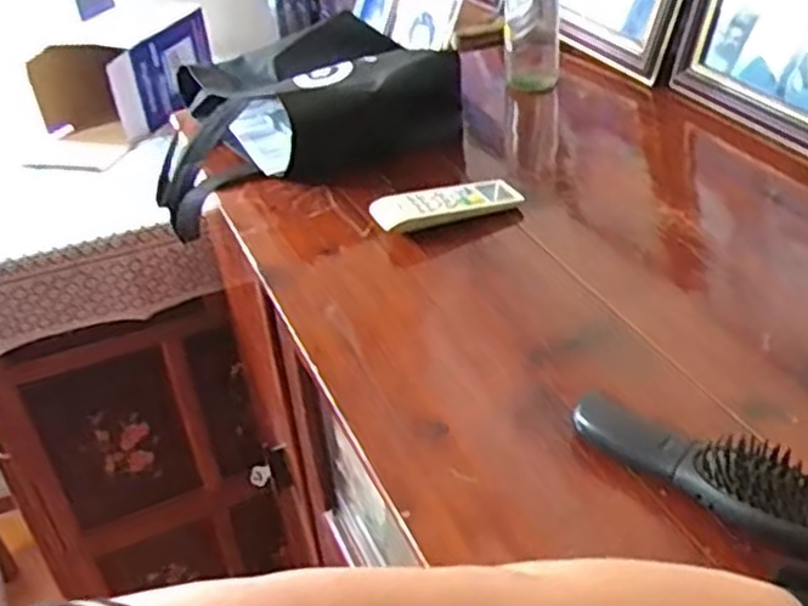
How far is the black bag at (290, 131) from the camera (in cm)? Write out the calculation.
Endpoints: (157, 185), (461, 64)
Real size ~ 35.5 cm
Size in the image = sqrt((461 - 157)**2 + (185 - 64)**2) = 327 px
Focal length ~ 810 px
Depth = focal length * real size / size in the image = 810 * 35.5 / 327 = 87.9 cm
